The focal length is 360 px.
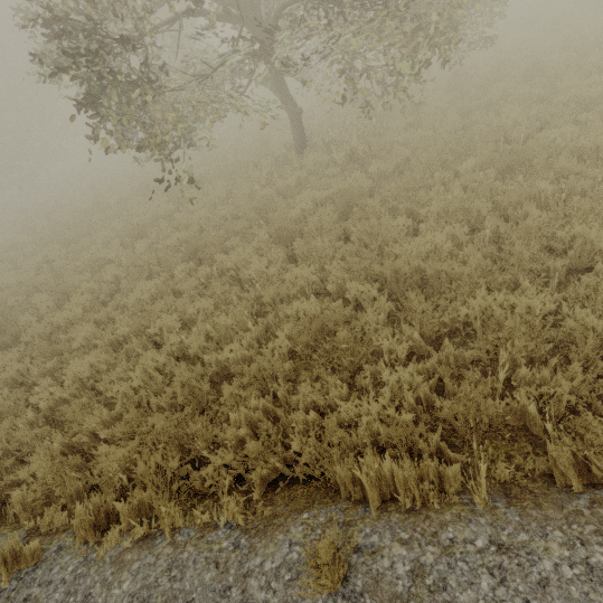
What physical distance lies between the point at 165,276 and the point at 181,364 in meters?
4.06

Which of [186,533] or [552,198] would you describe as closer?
[186,533]

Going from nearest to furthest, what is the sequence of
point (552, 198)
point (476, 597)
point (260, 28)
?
point (476, 597), point (552, 198), point (260, 28)

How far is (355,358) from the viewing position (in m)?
4.53

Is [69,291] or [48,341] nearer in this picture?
[48,341]

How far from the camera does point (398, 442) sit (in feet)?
11.2

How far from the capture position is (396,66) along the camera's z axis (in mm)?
7973

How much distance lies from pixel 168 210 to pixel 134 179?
30.3ft

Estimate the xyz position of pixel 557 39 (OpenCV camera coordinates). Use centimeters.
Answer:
(890, -910, 1349)

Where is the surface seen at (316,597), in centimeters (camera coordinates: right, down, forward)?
(10, 208, 241)

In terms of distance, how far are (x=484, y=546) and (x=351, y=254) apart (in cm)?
479

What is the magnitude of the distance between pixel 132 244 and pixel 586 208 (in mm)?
10993

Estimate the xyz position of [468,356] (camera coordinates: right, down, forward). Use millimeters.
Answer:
(1907, 641, 4195)

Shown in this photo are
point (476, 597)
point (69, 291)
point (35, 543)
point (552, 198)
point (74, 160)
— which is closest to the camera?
point (476, 597)

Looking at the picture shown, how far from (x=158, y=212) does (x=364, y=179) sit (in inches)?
286

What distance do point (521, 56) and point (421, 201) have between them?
11352 mm

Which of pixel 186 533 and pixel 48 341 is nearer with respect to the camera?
pixel 186 533

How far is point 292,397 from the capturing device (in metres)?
4.08

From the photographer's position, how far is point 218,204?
11420 millimetres

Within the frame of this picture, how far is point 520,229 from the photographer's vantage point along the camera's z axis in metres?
5.55

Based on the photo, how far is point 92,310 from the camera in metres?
7.95

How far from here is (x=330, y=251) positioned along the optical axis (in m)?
6.35

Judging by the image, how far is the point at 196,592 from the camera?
2.63 m
